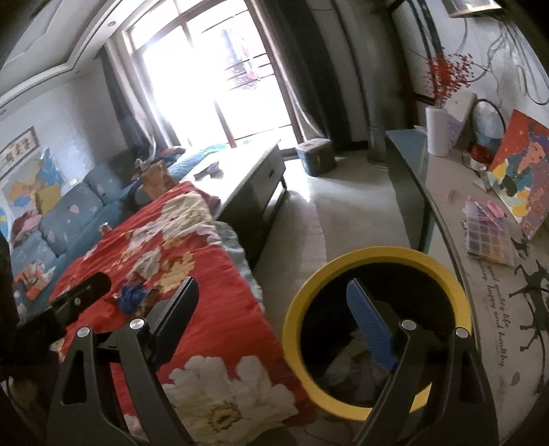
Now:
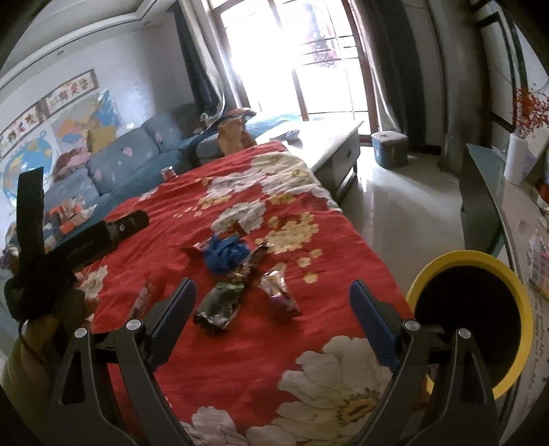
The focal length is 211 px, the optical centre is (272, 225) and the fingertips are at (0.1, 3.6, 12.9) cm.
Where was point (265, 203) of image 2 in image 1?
[160, 250]
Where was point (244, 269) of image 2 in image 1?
[142, 309]
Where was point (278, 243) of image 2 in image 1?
[166, 283]
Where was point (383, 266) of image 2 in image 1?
[245, 289]
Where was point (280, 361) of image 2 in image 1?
[160, 377]
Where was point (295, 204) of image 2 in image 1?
[181, 246]
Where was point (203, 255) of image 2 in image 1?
[118, 302]
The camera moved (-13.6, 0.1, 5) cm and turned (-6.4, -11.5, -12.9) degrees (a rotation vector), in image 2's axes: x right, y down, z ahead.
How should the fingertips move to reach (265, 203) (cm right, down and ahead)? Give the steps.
Match in image 1: (160, 250)
Lens distortion: too large to triangulate
Depth by eye: about 37.6 cm
Right of the camera = (x - centre x) * depth / focal length = (265 - 272) * 37.6 / 211 = -1.2 cm
Down from the camera = (y - centre y) * depth / focal length = (203 - 225) * 37.6 / 211 = -3.9 cm
Offset = (right, down, depth) - fingertips = (-1.2, -3.9, 37.6) - (0.1, 3.6, 12.9) = (-1.3, -7.5, 24.7) cm
Between the fingers? no
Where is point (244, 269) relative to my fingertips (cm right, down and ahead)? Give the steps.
Match in image 1: (142, 309)
Lens distortion: too large to triangulate
Depth by eye: about 27.0 cm
Right of the camera: about -3.7 cm
Down from the camera: about 5.8 cm
Offset = (right, down, depth) - fingertips = (-3.7, 5.8, 27.0) - (0.1, 3.6, 12.9) = (-3.8, 2.2, 14.1) cm
Between the fingers? no
